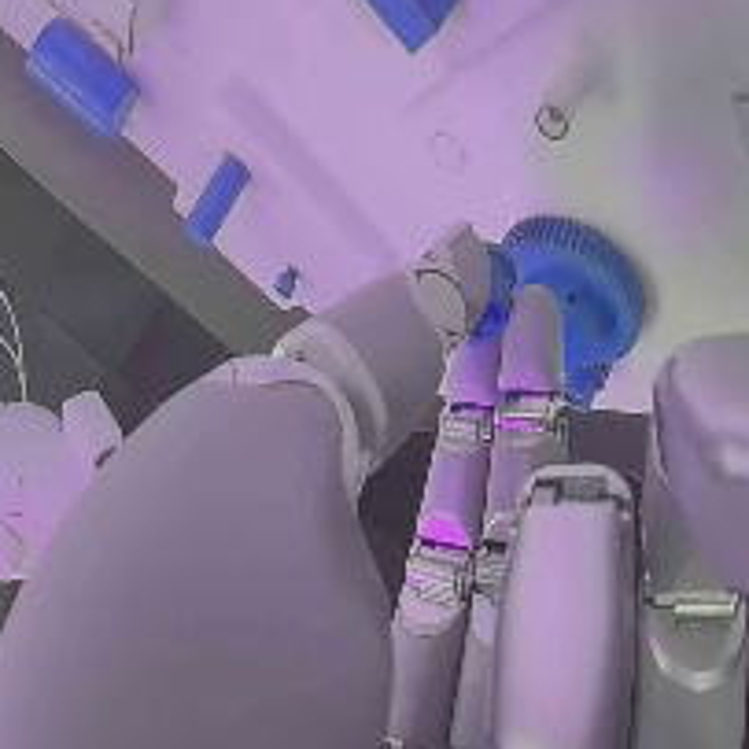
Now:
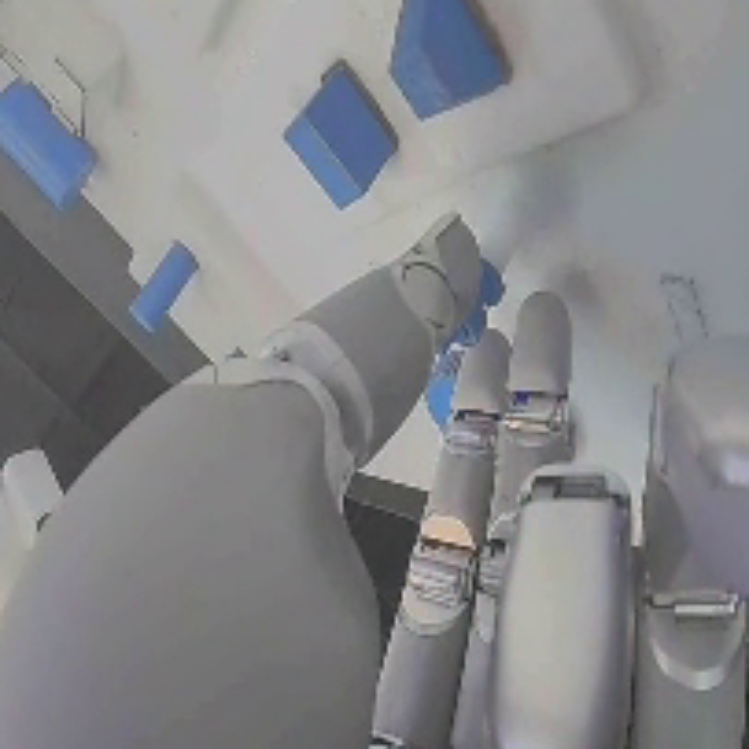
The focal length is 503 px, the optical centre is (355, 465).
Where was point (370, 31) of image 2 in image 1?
out of view
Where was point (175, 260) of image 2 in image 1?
[225, 173]
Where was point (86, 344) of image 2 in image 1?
[129, 308]
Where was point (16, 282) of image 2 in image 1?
[55, 255]
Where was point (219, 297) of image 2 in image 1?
[272, 206]
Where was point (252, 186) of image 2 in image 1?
[309, 73]
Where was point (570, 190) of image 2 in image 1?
[639, 15]
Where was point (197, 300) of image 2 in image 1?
[249, 215]
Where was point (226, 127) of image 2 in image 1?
[281, 13]
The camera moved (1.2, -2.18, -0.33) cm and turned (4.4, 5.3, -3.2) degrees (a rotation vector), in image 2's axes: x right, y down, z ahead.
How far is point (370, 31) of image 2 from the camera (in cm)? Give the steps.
In image 1: out of view, so can't triangulate
Depth ≈ 9.3 cm
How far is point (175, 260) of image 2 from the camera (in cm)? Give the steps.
In image 1: (225, 173)
Lens distortion: too large to triangulate
Depth ≈ 23.4 cm
